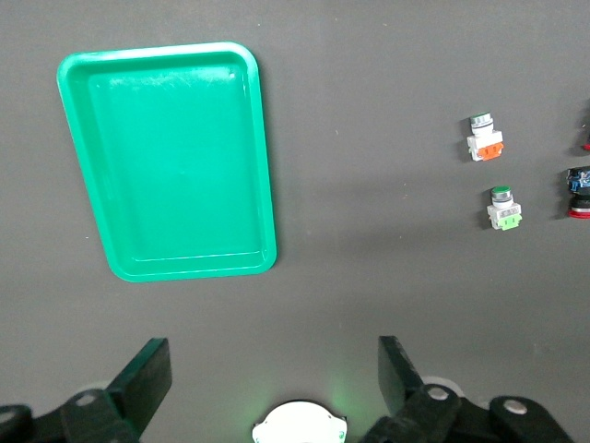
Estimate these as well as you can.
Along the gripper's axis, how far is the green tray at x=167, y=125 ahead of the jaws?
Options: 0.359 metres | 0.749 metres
0.359 metres
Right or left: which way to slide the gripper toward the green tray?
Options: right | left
left
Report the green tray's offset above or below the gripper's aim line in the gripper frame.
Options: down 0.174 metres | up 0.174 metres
up 0.174 metres
